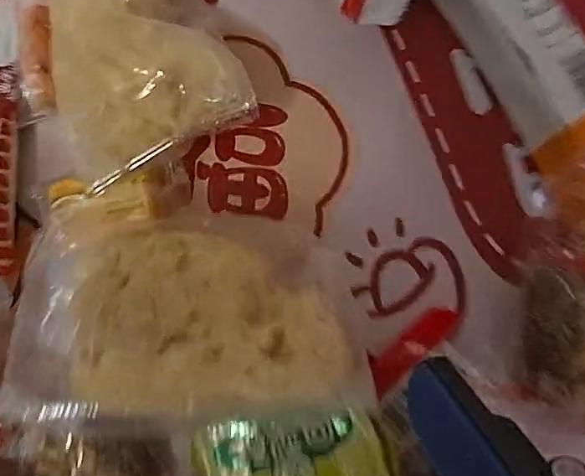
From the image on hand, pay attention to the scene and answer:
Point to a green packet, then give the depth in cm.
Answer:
(286,461), 15.2 cm

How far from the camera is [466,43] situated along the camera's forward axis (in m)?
0.170

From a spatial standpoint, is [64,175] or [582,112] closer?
[582,112]

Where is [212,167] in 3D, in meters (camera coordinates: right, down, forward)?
(-0.029, -0.026, 0.182)

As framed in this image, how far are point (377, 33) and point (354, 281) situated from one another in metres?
0.090

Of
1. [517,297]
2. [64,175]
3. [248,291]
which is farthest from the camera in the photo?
[64,175]

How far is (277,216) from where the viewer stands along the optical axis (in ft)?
0.582

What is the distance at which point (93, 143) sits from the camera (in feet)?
0.502

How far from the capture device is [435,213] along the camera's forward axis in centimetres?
17.0

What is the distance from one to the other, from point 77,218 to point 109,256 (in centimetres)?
3.0

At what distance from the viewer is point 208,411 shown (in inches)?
5.26

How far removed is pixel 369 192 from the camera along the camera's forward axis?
0.569ft

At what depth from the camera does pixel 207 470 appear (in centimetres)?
15.6

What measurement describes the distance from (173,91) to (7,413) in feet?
0.373

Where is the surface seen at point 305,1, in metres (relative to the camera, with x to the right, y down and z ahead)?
(0.008, -0.090, 0.182)

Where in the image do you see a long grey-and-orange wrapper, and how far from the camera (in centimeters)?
(537,63), 14.8 centimeters

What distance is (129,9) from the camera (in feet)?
0.504

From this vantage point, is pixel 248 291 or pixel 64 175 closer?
pixel 248 291

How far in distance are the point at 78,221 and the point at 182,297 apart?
57 millimetres
